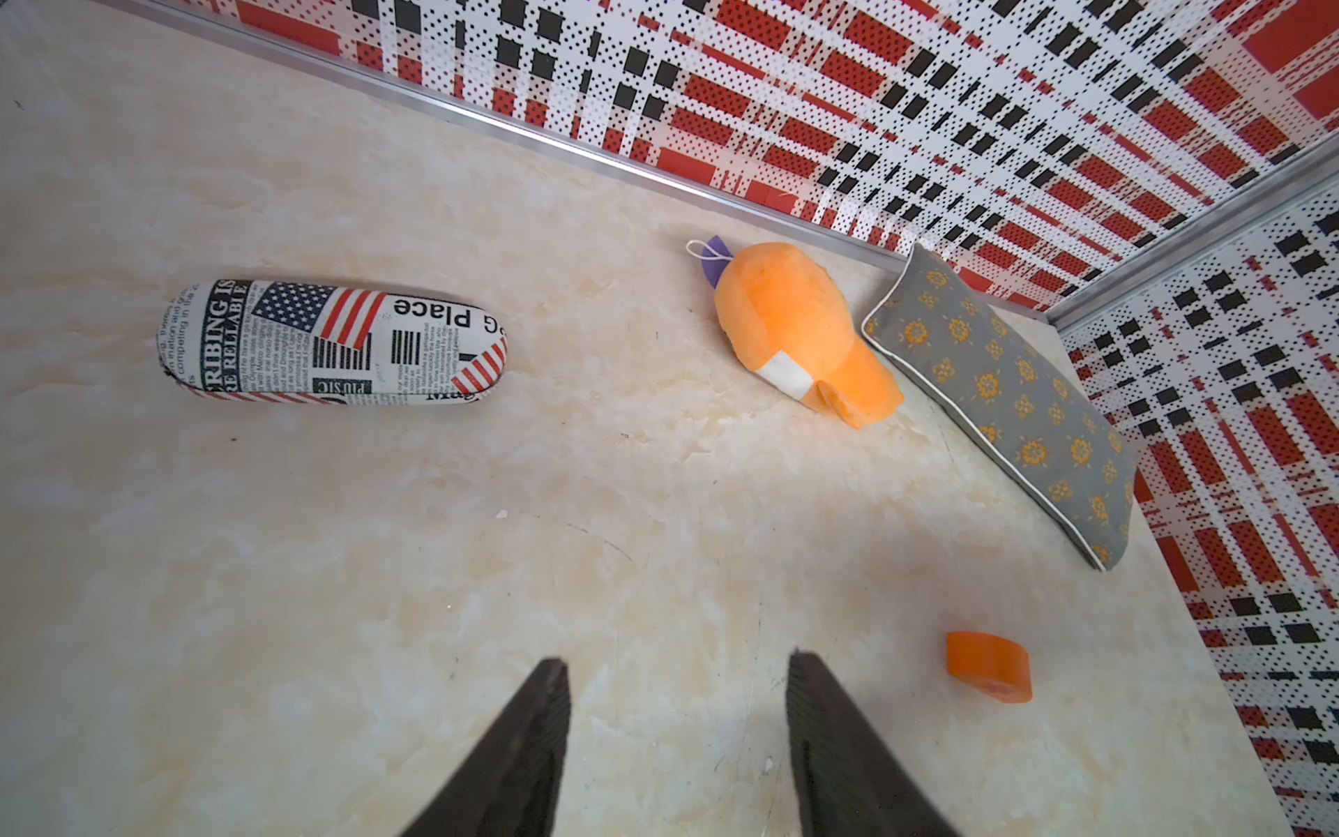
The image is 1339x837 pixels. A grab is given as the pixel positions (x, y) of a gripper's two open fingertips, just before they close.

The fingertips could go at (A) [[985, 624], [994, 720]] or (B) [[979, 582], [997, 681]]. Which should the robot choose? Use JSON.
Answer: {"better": "A", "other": "finger_hits_object"}

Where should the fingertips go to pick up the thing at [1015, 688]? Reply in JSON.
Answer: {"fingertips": [[957, 611], [1004, 723]]}

